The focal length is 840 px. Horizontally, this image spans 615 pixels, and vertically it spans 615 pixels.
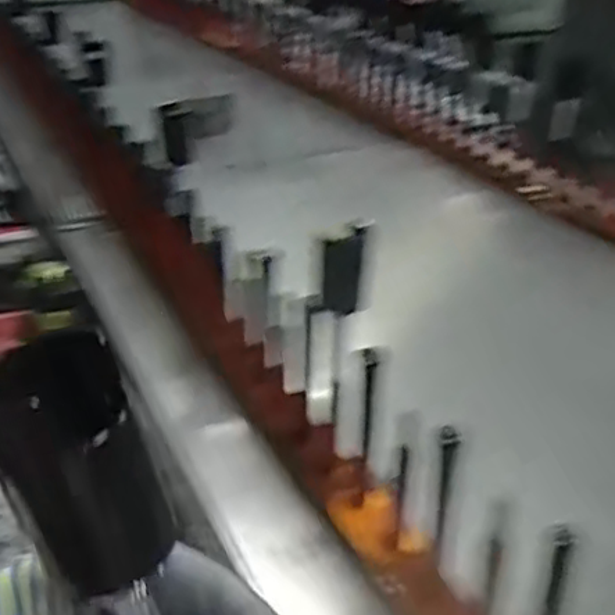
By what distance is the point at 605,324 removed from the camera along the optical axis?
49.26 inches

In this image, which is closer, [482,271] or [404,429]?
[404,429]

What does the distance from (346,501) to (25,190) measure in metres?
1.237

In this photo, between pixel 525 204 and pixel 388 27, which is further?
pixel 388 27

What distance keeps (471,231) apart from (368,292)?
21.0cm

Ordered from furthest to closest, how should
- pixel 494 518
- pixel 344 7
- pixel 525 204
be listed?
1. pixel 344 7
2. pixel 525 204
3. pixel 494 518

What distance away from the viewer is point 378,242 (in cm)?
147.6

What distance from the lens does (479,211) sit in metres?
1.458

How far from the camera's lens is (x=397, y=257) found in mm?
1479

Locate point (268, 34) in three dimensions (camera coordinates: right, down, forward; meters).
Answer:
(-0.123, -0.871, 2.622)

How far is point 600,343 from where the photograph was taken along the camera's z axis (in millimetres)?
1249

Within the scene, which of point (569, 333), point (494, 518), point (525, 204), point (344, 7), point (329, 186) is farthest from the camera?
point (344, 7)

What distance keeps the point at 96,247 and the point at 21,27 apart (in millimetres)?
1171

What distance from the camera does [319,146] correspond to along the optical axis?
171.5 centimetres

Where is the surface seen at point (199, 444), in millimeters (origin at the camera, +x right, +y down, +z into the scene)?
(-112, 142, 866)

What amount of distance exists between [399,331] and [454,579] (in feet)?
2.800

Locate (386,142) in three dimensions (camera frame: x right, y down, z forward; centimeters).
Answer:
(16.5, -34.6, 174.3)

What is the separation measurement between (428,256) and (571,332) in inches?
11.45

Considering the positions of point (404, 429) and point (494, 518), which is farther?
point (404, 429)

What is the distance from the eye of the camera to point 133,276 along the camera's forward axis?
1.215m

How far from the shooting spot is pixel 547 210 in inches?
54.59

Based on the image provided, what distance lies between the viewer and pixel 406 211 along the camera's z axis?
153.9 centimetres

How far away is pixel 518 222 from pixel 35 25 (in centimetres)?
138.3
